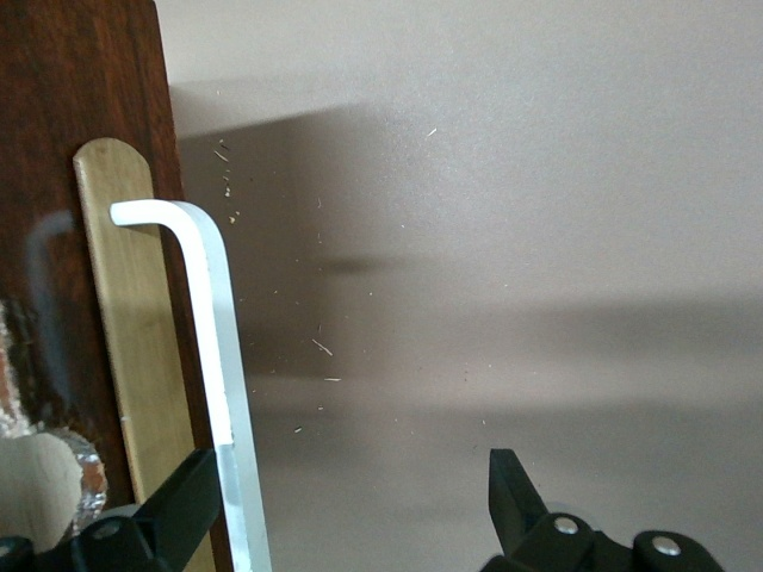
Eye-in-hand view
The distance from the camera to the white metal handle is 14.3cm.
